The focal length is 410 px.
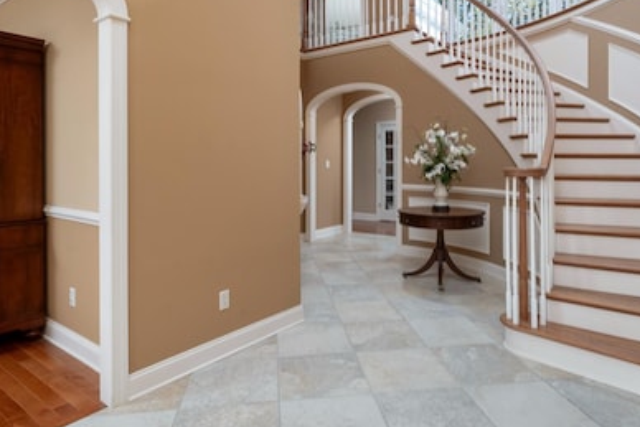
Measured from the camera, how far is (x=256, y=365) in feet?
8.46

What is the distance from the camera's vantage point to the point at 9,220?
2.81 m

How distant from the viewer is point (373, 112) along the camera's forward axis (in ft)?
27.7

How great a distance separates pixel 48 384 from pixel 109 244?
1032 mm

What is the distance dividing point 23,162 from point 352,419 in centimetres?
268

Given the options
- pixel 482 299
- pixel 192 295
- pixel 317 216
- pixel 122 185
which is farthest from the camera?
pixel 317 216

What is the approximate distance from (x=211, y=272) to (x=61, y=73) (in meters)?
1.68

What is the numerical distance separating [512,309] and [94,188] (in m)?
2.79

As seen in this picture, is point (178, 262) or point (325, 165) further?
point (325, 165)

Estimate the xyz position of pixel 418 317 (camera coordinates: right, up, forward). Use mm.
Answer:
(786, -800, 3305)

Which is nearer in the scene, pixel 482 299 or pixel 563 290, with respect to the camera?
pixel 563 290

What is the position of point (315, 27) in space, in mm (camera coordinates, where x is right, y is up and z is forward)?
(-55, 3001, 6214)

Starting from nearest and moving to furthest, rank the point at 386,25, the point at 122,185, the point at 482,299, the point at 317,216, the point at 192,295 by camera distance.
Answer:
1. the point at 122,185
2. the point at 192,295
3. the point at 482,299
4. the point at 386,25
5. the point at 317,216

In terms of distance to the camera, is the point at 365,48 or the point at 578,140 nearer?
the point at 578,140

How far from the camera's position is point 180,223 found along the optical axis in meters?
2.36

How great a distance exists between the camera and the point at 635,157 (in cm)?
348

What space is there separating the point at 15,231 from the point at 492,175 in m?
4.25

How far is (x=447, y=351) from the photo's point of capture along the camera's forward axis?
2717 mm

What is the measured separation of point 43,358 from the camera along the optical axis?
109 inches

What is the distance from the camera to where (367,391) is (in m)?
2.27

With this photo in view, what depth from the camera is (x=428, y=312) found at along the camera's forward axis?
11.2 ft

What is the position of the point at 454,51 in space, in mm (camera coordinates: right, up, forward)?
(1671, 2016, 4797)

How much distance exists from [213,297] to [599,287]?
8.16 feet
